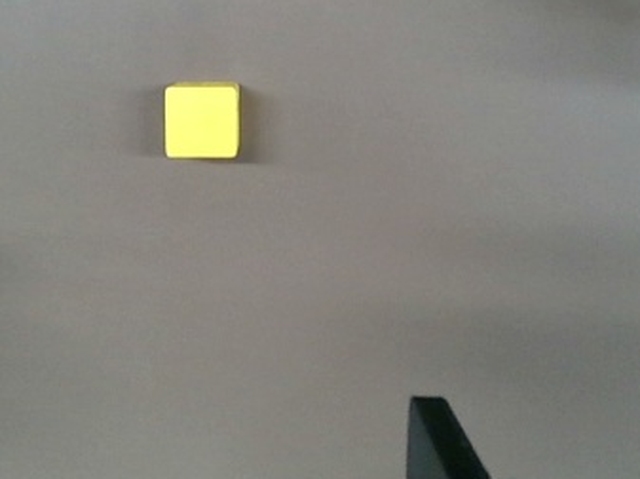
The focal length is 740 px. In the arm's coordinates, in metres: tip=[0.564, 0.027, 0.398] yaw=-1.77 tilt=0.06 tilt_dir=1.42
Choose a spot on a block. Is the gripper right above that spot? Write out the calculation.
Block: at (198, 107)
Going straight down, the gripper lands at: (262, 163)
Gap right in the image ≈ -0.041 m
Gap up in the image ≈ 0.046 m
Image right, in the arm's axes = (cos(yaw), sin(yaw)) = (cos(-1.77), sin(-1.77)) = (-0.198, -0.980)
Image up, in the arm's axes = (-sin(yaw), cos(yaw)) = (0.980, -0.198)
Move = gap right · image right + gap up · image up = -0.041 · (-0.198, -0.980) + 0.046 · (0.980, -0.198) = (0.053, 0.031) m
Target = tip + move = (0.564, 0.027) + (0.053, 0.031) = (0.617, 0.058) m
Distance to move = √(0.053² + 0.031²) = 0.061 m
Lined up (within 0.02 m)? 0.061 ≥ 0.02, so no
